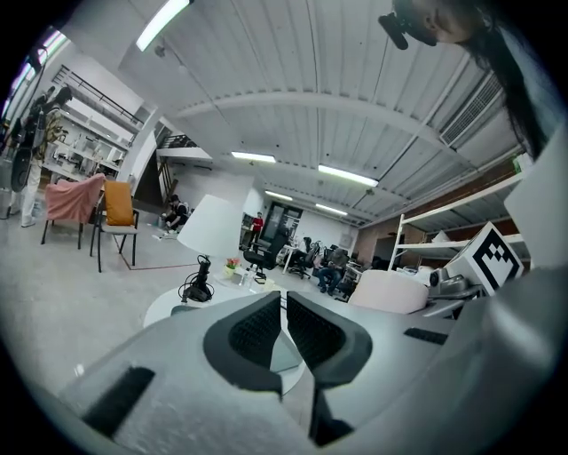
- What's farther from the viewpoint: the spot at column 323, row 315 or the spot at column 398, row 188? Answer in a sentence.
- The spot at column 398, row 188 is the more distant one.
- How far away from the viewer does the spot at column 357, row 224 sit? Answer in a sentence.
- That's 507 cm.
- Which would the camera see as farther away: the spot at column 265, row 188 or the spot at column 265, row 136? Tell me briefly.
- the spot at column 265, row 188
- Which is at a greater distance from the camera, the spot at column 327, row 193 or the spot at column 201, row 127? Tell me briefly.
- The spot at column 327, row 193.
